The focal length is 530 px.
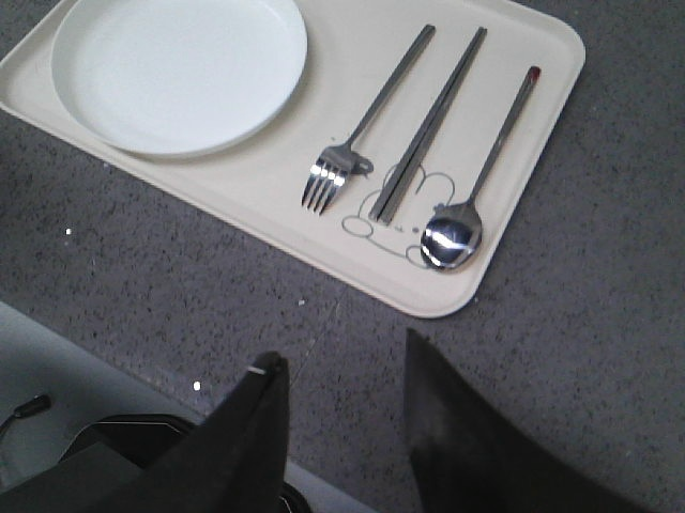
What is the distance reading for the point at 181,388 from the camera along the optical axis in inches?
12.39

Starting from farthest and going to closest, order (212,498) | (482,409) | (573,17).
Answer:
(573,17) → (482,409) → (212,498)

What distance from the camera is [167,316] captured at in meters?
0.331

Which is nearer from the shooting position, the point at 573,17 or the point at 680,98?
the point at 680,98

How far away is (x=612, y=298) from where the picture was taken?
334 mm

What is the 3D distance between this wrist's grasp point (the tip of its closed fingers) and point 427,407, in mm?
25

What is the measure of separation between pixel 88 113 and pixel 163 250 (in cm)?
12.0

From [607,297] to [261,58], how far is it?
293 mm

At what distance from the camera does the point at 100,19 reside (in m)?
0.411

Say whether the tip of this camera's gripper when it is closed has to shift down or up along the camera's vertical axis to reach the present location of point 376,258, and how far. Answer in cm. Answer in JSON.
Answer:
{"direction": "up", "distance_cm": 2.3}

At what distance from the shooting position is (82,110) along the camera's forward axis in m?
0.378

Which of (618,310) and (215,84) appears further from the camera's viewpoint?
(215,84)

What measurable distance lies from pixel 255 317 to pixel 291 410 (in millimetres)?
61

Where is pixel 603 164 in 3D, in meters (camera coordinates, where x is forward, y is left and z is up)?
(0.370, -0.184, 0.056)

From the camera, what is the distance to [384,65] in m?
0.400

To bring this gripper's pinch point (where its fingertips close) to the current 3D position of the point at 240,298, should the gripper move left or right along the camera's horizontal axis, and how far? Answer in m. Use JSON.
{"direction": "left", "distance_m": 0.066}

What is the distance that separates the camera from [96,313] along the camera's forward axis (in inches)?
13.07

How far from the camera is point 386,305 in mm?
333

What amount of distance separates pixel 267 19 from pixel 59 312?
25.9 cm

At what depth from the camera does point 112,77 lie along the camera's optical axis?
1.294ft

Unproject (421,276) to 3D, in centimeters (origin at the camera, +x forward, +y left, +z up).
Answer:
(33.8, -5.3, -2.1)

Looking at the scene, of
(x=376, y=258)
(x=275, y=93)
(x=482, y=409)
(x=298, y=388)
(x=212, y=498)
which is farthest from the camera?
(x=275, y=93)

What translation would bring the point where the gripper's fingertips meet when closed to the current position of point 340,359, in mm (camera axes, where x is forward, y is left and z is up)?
(205, 2, -39)

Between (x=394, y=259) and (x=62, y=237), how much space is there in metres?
0.219

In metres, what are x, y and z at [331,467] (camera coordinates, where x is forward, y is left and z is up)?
(0.299, 0.005, -0.126)

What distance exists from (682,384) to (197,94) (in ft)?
1.212

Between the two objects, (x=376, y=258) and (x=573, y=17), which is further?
(x=573, y=17)
